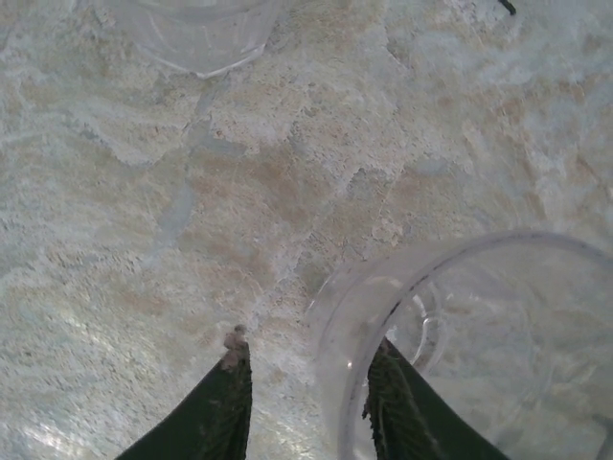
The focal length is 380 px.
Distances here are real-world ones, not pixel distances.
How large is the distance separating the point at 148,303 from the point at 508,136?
0.18m

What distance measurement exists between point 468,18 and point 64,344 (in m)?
0.23

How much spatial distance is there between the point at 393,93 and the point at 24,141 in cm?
15.3

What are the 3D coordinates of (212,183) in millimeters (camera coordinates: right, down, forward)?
(-38, -20, 155)

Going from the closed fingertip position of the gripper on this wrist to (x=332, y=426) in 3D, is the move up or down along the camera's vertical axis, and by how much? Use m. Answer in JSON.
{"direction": "down", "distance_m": 0.052}

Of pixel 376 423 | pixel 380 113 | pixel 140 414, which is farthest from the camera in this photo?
pixel 380 113

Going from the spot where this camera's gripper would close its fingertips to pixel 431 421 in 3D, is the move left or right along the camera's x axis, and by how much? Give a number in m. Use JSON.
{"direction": "right", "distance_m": 0.018}

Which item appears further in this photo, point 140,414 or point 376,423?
point 140,414

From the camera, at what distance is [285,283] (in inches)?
6.32

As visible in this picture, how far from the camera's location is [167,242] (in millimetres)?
151

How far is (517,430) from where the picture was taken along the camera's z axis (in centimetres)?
17.9

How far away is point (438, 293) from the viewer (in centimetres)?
17.1

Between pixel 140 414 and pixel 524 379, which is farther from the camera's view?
pixel 524 379

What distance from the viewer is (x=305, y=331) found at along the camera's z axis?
0.16 meters

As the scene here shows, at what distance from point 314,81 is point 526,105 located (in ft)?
0.36

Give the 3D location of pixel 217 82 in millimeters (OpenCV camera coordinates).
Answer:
(-37, -62, 156)

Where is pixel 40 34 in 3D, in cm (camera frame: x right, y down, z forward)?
(-10.2, -7.6, 14.3)

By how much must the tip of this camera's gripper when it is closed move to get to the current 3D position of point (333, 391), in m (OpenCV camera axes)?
(0.011, 0.037, 0.069)

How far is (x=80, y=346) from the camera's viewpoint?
0.14 metres

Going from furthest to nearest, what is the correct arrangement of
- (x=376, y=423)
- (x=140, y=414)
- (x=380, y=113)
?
1. (x=380, y=113)
2. (x=140, y=414)
3. (x=376, y=423)

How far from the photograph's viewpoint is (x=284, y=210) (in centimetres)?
16.1

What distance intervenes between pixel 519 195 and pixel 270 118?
128 millimetres

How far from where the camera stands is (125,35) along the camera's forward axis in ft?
0.49

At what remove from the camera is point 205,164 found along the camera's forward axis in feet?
0.51

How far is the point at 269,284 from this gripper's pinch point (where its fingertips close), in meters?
0.07

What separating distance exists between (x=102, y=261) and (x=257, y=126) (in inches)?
3.26

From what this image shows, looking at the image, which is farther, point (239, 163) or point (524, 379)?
point (524, 379)
